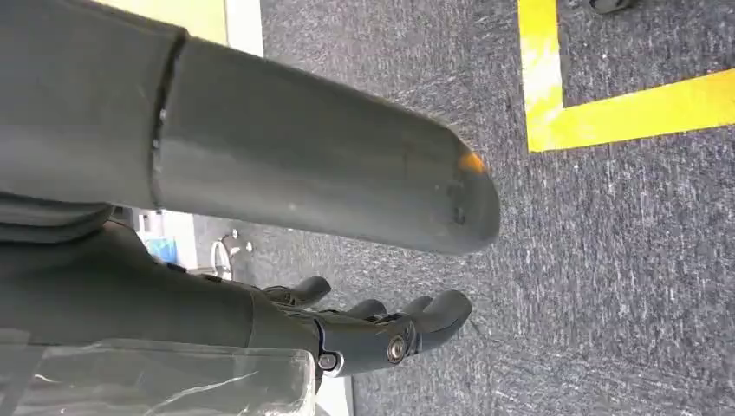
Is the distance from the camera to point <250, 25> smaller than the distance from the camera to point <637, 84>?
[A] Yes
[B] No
B

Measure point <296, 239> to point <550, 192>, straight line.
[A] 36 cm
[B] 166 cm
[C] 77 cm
C

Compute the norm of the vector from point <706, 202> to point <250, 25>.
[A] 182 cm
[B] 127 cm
B

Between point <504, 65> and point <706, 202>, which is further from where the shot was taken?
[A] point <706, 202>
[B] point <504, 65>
B

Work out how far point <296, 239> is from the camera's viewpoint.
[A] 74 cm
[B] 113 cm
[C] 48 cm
B

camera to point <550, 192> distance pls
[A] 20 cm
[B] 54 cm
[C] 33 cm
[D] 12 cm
B

